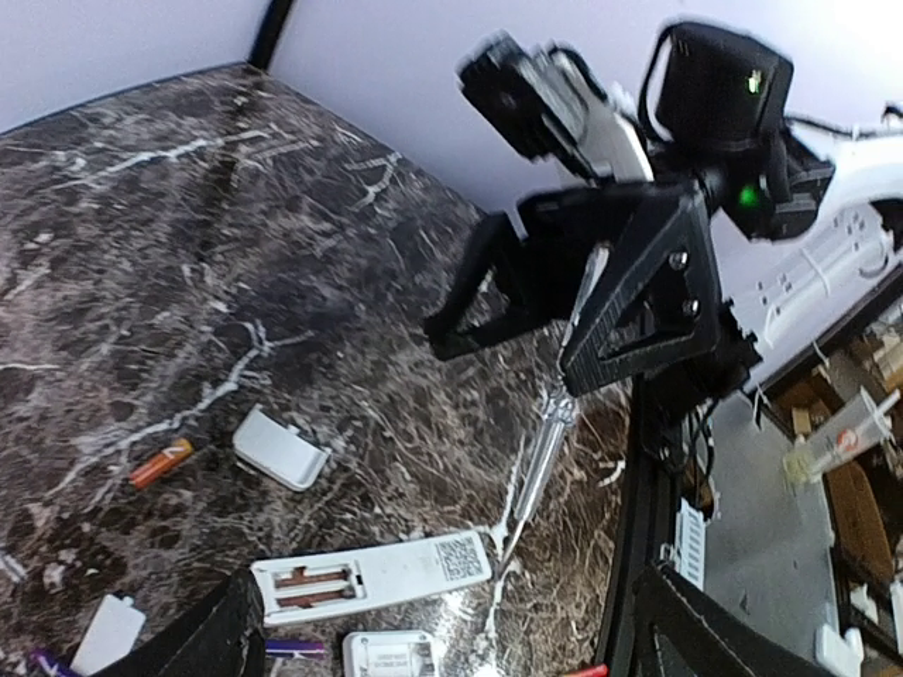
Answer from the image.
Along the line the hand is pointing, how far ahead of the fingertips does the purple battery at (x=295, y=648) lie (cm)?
The remaining forward travel before the fingers are even with the purple battery at (x=295, y=648) is 6.7 cm.

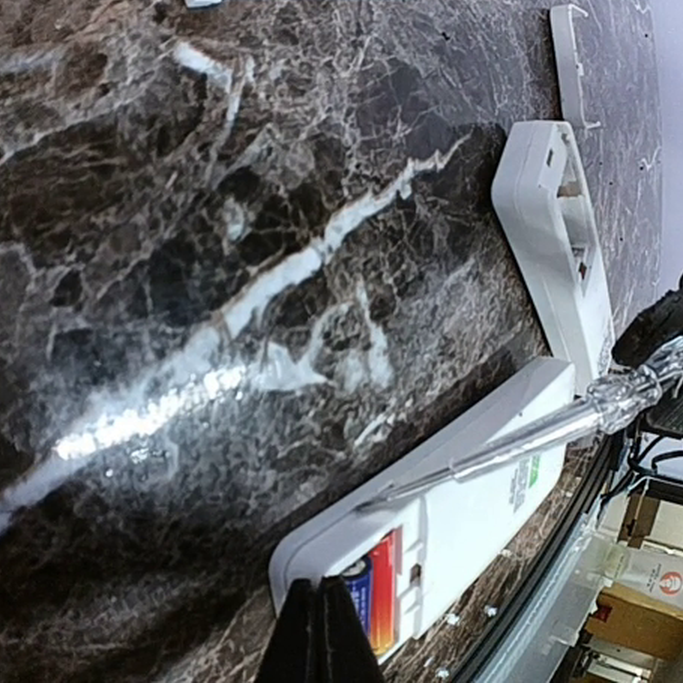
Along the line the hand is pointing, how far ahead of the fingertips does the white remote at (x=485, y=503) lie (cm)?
The remaining forward travel before the fingers are even with the white remote at (x=485, y=503) is 4.0 cm.

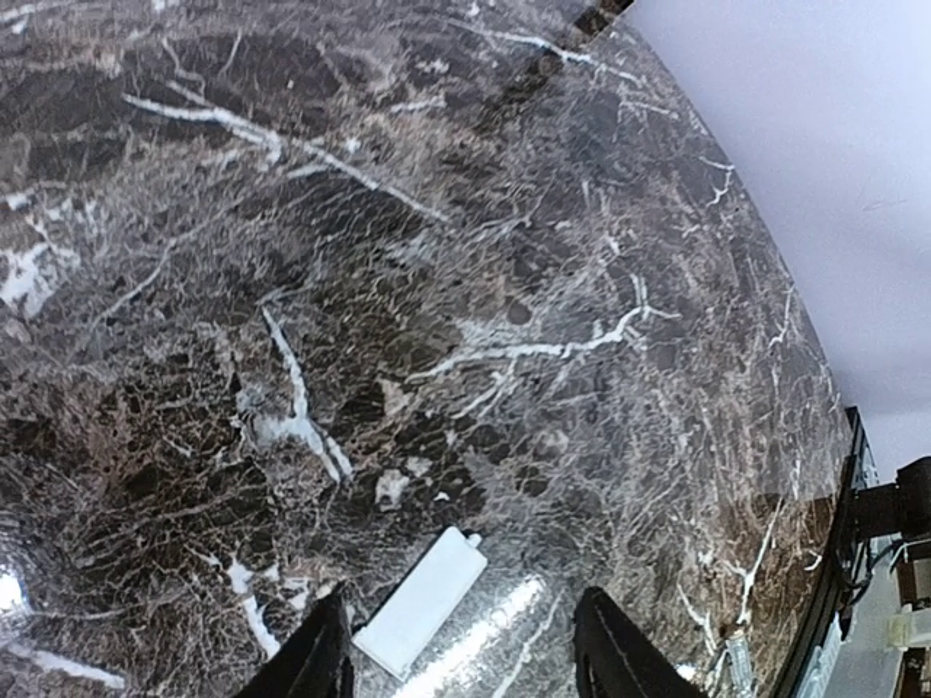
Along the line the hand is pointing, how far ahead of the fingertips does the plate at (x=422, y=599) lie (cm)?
The remaining forward travel before the fingers are even with the plate at (x=422, y=599) is 5.9 cm.

